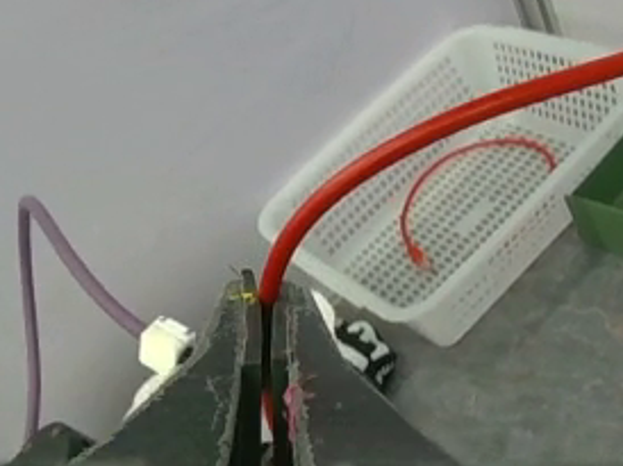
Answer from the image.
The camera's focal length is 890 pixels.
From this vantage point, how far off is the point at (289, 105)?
91.4 cm or so.

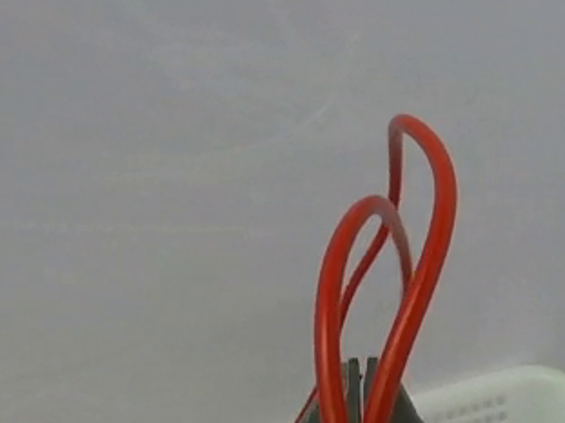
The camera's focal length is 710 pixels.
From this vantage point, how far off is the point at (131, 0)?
31.6 cm or so.

